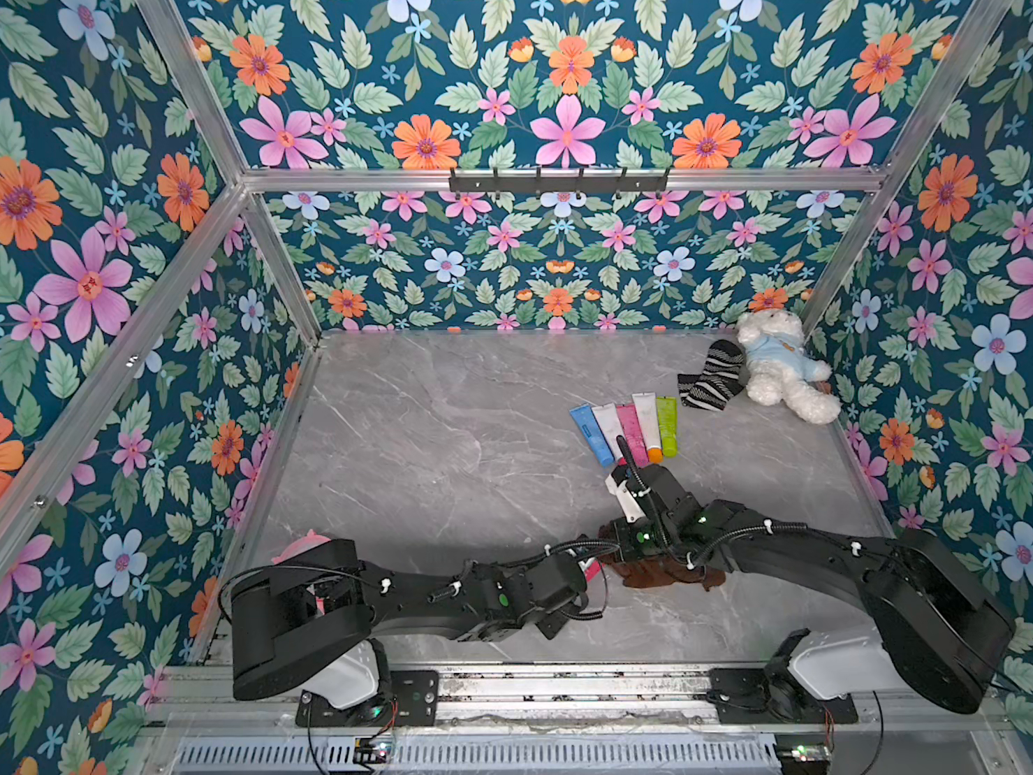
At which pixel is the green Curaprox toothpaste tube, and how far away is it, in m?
(668, 406), 1.080 m
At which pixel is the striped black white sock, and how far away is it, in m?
(725, 372), 1.119 m
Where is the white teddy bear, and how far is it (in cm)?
(781, 372), 104.4 cm
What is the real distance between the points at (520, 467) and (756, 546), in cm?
50.5
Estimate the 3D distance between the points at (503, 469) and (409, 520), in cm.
19.6
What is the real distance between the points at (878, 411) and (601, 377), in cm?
54.8
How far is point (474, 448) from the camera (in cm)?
102.6
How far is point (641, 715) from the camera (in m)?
0.738
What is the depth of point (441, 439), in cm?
104.1
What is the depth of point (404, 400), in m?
1.101
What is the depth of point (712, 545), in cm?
60.3
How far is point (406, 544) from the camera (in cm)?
92.3
